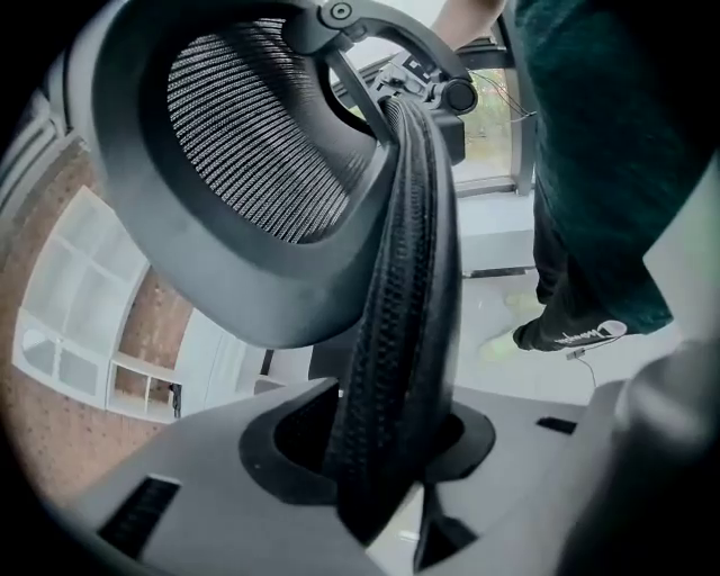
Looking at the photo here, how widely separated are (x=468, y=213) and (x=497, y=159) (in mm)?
524

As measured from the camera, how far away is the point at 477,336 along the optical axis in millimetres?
854

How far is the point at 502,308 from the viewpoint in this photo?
2.789ft

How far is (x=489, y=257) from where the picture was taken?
2.585ft

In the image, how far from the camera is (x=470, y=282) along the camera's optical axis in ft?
3.276

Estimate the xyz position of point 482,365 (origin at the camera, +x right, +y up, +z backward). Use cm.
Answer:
(66.7, -42.2, -77.4)

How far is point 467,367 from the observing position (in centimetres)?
80.8

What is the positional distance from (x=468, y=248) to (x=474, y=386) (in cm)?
74.2

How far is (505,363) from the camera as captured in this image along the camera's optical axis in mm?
715

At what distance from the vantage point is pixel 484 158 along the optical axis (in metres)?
0.781

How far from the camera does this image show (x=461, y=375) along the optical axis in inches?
31.62

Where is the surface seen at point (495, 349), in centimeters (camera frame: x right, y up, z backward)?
(75.4, -34.1, -77.7)

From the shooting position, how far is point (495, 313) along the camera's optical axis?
33.90 inches

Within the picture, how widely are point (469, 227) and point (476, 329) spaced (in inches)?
22.76

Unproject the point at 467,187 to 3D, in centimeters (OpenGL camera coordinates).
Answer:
(58.2, 55.8, -76.0)
